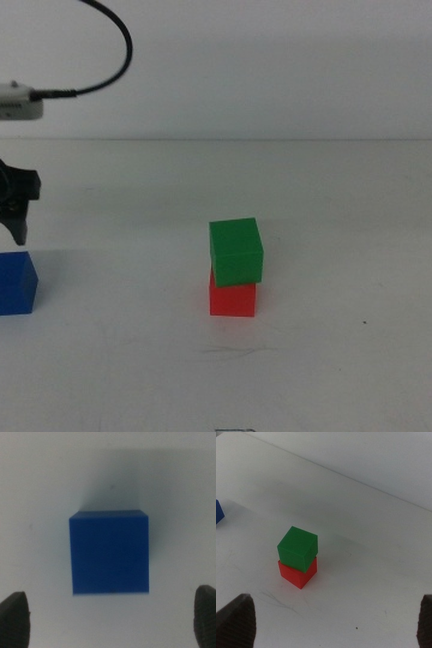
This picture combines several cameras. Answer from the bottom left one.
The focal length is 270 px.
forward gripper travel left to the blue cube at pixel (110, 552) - 5.5 cm
